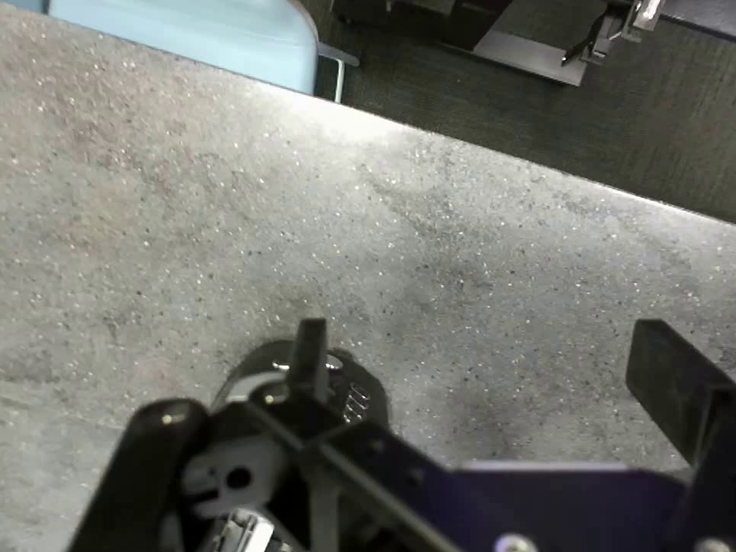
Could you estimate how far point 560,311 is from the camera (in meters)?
0.532

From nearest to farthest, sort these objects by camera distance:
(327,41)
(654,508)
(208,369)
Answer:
(654,508) → (208,369) → (327,41)

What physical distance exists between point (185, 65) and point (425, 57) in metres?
1.035

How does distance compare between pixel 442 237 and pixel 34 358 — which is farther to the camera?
pixel 34 358

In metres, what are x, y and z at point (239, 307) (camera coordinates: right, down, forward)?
(-0.123, 0.031, 0.541)

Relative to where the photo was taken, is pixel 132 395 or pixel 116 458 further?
pixel 132 395

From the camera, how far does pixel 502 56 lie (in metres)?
1.366

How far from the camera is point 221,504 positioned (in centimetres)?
11.3

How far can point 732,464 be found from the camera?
0.286 feet

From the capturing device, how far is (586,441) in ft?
1.843

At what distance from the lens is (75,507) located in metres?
0.607

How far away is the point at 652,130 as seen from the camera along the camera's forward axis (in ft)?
4.723

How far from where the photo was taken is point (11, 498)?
0.608 metres

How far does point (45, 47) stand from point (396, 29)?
3.331 feet

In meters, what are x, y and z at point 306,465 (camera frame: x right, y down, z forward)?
(-0.011, 0.032, 0.096)

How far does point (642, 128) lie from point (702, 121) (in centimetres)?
15.3

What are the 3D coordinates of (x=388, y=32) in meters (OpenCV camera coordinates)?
(0.050, -0.602, 1.391)

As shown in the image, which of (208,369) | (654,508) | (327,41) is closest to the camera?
(654,508)

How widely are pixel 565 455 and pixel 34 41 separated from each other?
62.7 centimetres

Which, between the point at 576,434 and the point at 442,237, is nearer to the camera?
the point at 442,237

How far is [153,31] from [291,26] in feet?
0.648

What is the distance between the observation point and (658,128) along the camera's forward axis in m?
1.438

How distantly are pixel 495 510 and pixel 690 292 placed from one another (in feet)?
1.738
